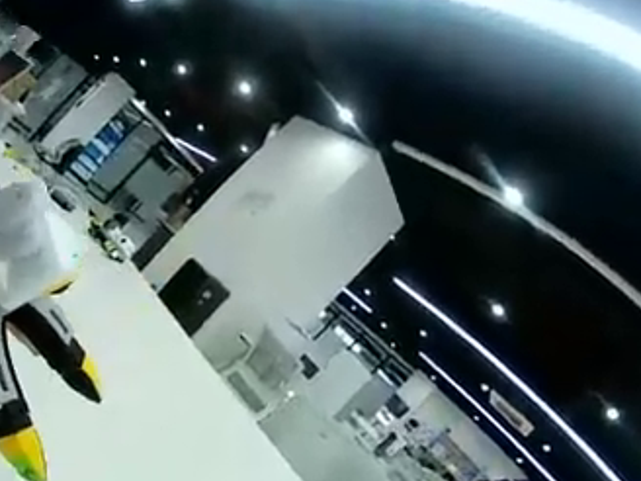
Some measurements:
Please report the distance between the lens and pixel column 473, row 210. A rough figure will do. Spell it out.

Three hundred seventy-one centimetres

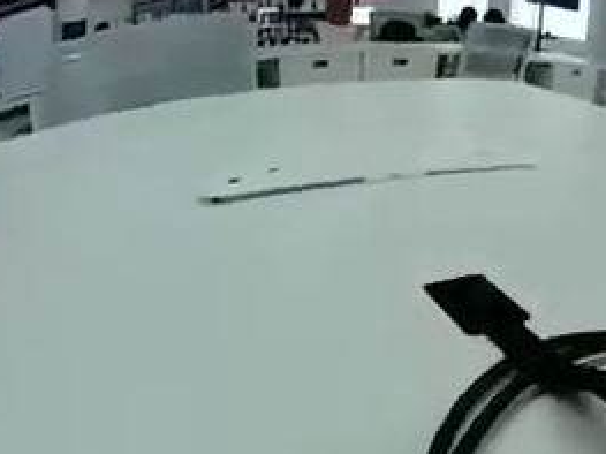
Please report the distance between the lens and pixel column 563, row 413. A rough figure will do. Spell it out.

Fourteen centimetres

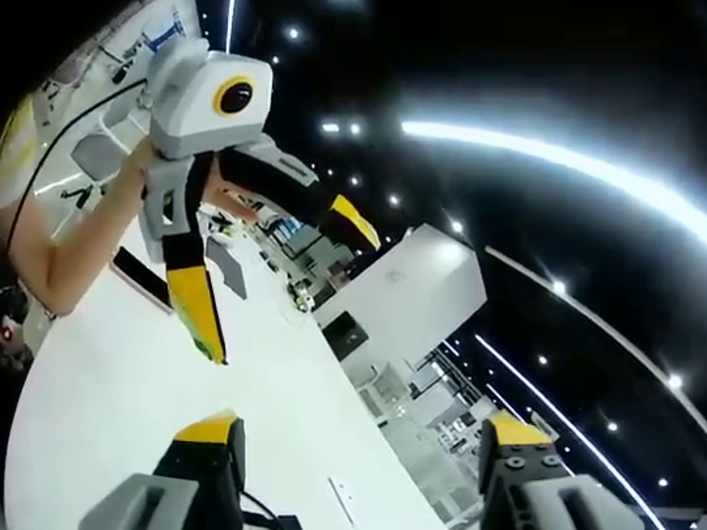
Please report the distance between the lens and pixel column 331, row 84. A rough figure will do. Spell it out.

Three hundred eighty-five centimetres

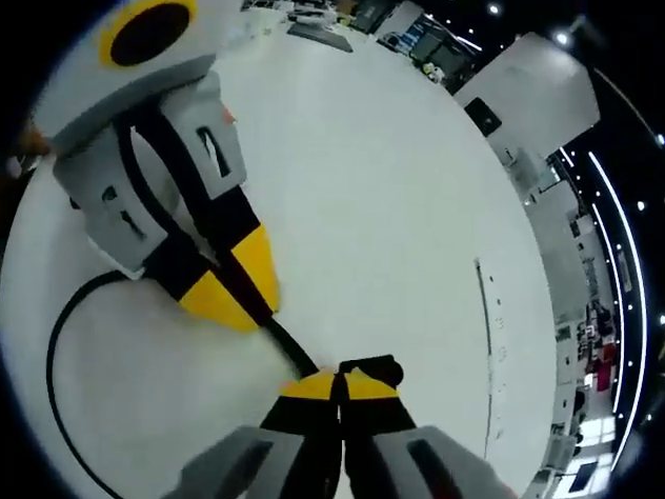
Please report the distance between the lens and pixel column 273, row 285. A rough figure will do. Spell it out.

Eleven centimetres

